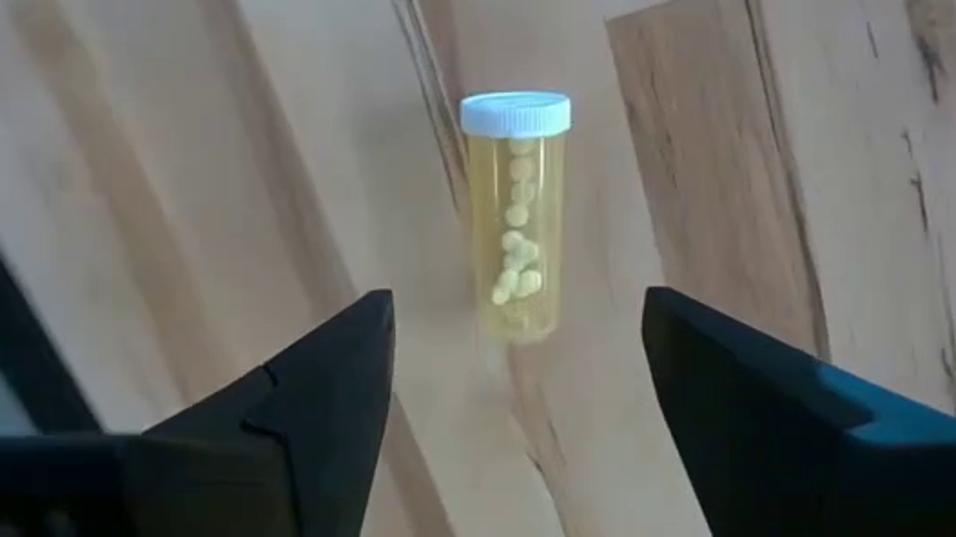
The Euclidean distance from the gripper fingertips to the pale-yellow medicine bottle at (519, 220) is 5.0 centimeters.
